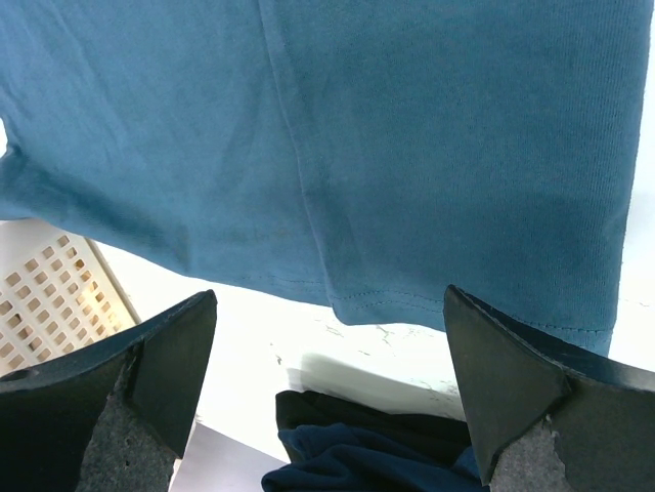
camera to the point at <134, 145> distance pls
21.8 centimeters

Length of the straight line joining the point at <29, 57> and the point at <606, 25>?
26.6 centimeters

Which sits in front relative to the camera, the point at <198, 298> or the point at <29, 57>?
the point at <198, 298>

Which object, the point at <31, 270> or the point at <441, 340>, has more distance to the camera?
the point at <31, 270>

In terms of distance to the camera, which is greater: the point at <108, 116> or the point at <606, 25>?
the point at <108, 116>

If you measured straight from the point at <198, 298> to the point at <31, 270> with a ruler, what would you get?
19.2 centimeters

